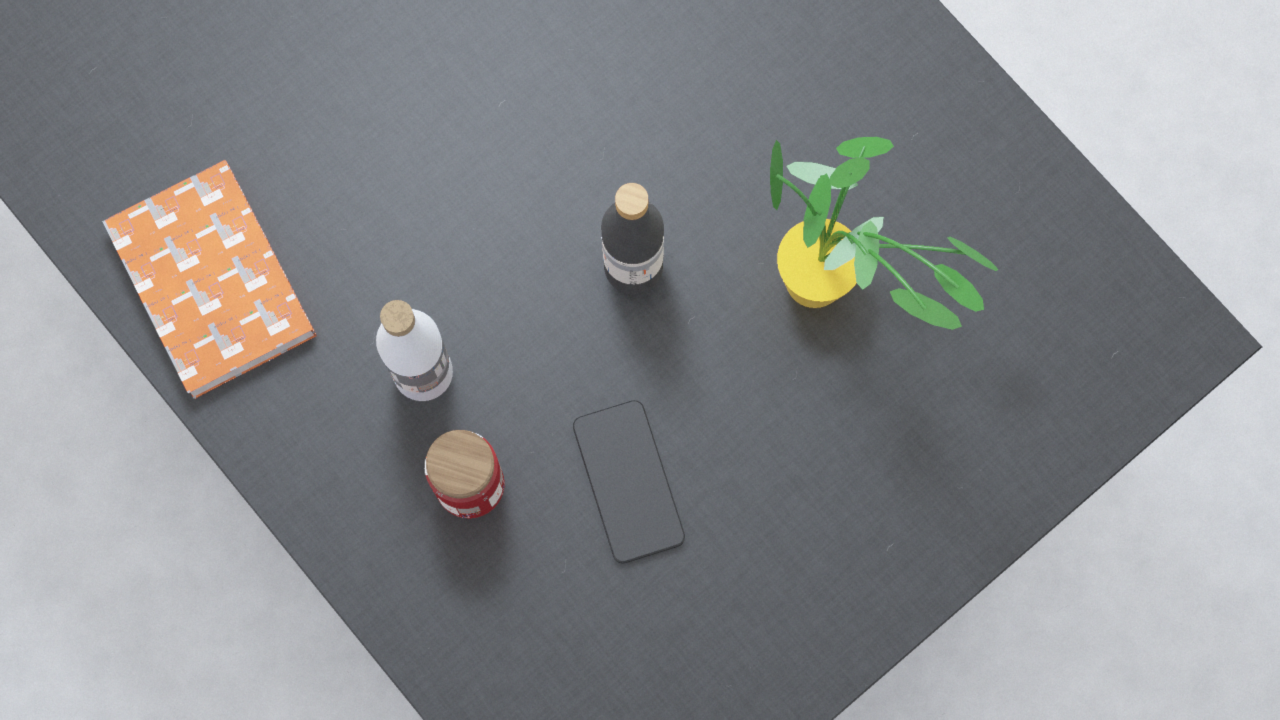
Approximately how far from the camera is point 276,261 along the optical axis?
2166mm

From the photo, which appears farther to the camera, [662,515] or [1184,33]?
[1184,33]

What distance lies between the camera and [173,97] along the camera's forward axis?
2235 millimetres

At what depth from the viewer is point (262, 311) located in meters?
2.154

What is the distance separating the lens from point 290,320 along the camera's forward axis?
215.2 cm

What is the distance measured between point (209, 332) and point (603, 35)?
50.8 cm

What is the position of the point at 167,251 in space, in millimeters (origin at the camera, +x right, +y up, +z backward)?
(-474, 109, -2168)

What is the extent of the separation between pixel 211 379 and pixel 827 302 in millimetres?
614

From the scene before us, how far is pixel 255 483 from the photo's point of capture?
214.5 cm

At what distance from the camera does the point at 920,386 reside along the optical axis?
2164 millimetres

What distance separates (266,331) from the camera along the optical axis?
2.150 meters

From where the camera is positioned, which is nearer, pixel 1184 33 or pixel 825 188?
pixel 825 188

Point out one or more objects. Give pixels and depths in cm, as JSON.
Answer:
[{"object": "phone", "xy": [628, 481], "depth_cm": 213.6}, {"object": "book", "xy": [209, 279], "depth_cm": 216.2}]

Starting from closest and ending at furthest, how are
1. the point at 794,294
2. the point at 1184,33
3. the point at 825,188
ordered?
1. the point at 825,188
2. the point at 794,294
3. the point at 1184,33

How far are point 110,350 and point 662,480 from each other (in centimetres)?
112.5

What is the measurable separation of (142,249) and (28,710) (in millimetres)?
947

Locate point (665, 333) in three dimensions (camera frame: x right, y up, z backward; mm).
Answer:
(26, 27, -2177)

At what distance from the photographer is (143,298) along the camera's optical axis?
2.158 m
